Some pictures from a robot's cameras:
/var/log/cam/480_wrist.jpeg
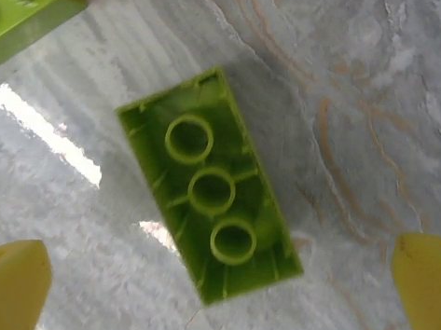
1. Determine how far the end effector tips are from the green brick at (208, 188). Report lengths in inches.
0.9
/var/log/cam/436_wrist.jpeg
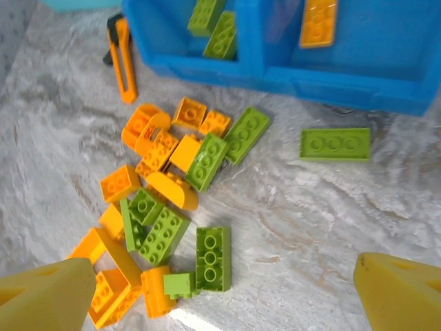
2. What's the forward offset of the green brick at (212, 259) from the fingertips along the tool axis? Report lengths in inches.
5.7
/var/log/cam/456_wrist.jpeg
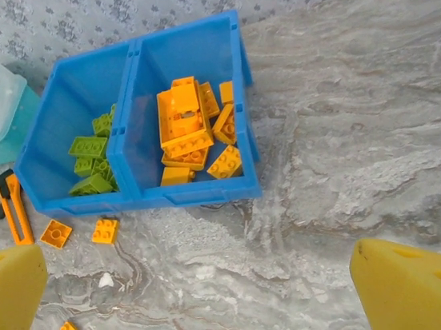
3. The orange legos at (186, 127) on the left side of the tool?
Yep
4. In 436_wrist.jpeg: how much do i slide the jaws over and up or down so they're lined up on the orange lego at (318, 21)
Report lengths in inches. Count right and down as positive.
4.1, -3.6
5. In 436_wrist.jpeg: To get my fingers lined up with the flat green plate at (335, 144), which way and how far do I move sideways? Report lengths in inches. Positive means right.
4.4
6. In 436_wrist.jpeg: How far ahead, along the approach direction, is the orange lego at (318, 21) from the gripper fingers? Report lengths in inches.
10.1
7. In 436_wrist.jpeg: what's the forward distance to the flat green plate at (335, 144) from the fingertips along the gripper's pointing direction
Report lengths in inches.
7.1
